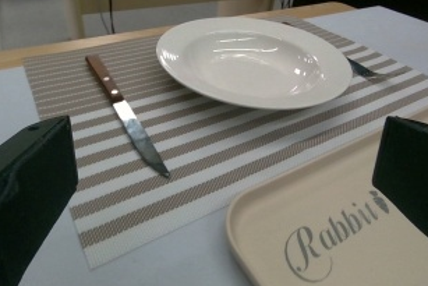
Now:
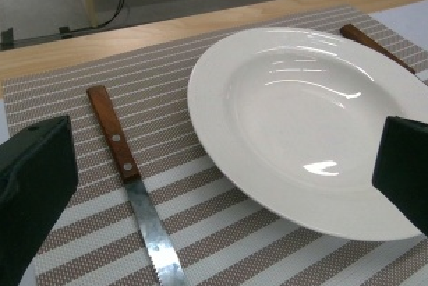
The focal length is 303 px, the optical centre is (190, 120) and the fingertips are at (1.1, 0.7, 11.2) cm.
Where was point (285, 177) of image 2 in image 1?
[231, 92]
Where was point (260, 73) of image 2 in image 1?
[210, 45]
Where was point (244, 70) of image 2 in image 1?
[199, 42]
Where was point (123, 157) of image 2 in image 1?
[111, 87]
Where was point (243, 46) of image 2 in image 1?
[196, 28]
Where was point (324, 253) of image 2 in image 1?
[261, 133]
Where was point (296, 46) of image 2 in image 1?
[237, 28]
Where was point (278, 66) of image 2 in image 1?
[225, 41]
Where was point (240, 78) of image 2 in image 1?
[196, 46]
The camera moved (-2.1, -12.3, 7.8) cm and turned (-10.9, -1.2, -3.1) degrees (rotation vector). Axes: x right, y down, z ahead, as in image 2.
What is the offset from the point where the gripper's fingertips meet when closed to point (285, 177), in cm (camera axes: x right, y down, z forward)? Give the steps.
Same point in image 1: (231, 92)
Lens distortion: small
Without the rotation = (231, 92) rotated by (10.9, 1.2, 3.1) degrees = (242, 34)
Parallax in y = 34 − 177 = -143 px
Pixels from centre = 34 − 120 = -86 px
Depth = (focal length × move down − pixels from centre × move ahead) / parallax = (303 × (-12.3) − (-86) × 7.8) / (-143) = (-3726.9 − (-670.8)) / (-143) = -3056.1 / (-143) = 21.4 cm
Right of the camera = (x − centre x) × depth / focal length = (285 − 190) × 21.4 / 303 = 6.7 cm
Down from the camera = (y − centre y) × depth / focal length = (177 − 120) × 21.4 / 303 = 4.0 cm
Offset = (right, down, depth) − fingertips = (6.7, 4.0, 21.4) − (1.1, 0.7, 11.2) = (5.6, 3.3, 10.2) cm
Would closing now pinch that exact spot? no
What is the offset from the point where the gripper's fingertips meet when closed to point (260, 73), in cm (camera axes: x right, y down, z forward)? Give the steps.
Same point in image 1: (210, 45)
Lens distortion: small
Without the rotation = (210, 45) rotated by (10.9, 1.2, 3.1) degrees = (224, -19)
Parallax in y = -19 − 73 = -92 px
Pixels from centre = -19 − 120 = -139 px
Depth = (focal length × move down − pixels from centre × move ahead) / parallax = (303 × (-12.3) − (-139) × 7.8) / (-92) = (-3726.9 − (-1084.2)) / (-92) = -2642.7 / (-92) = 28.7 cm
Right of the camera = (x − centre x) × depth / focal length = (260 − 190) × 28.7 / 303 = 6.6 cm
Down from the camera = (y − centre y) × depth / focal length = (73 − 120) × 28.7 / 303 = -4.5 cm
Offset = (right, down, depth) − fingertips = (6.6, -4.5, 28.7) − (1.1, 0.7, 11.2) = (5.5, -5.2, 17.5) cm
Would closing now pinch that exact spot? no
